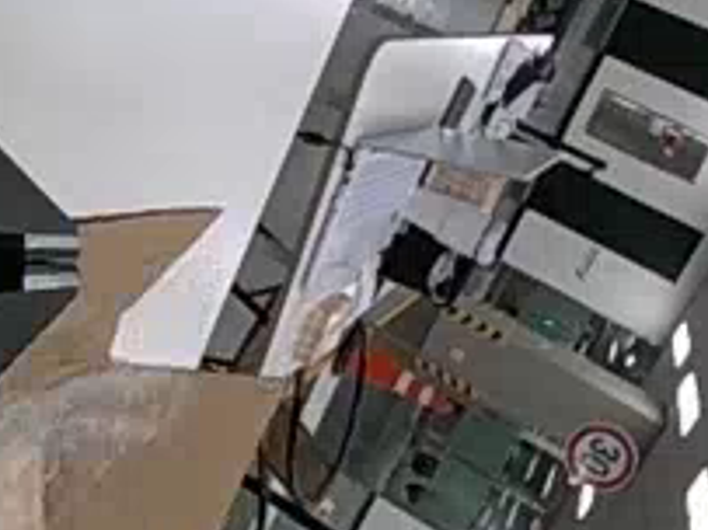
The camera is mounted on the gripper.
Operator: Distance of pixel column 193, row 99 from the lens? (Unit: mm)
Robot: 429 mm
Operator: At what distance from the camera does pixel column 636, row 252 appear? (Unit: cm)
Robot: 1021.3 cm
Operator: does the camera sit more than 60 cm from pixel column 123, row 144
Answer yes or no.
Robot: no
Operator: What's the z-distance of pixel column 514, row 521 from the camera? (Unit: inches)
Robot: 454.4 in
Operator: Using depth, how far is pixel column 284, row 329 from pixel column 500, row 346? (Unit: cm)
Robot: 735.9 cm
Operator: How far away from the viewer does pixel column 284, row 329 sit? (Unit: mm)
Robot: 1145 mm
